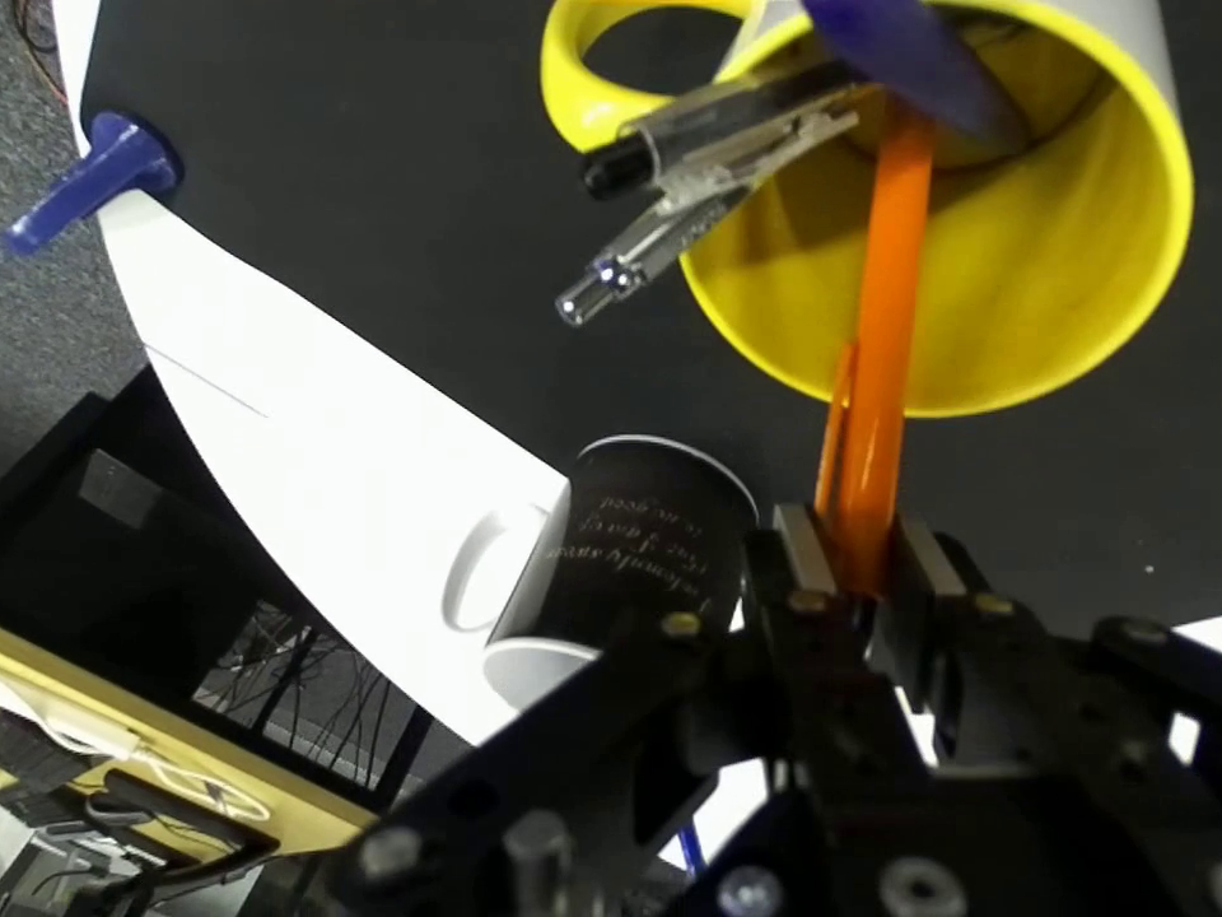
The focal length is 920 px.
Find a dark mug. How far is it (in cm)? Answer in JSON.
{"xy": [637, 552], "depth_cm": 33.7}
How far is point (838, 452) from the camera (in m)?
0.163
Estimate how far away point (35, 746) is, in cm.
122.6
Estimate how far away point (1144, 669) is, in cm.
11.5
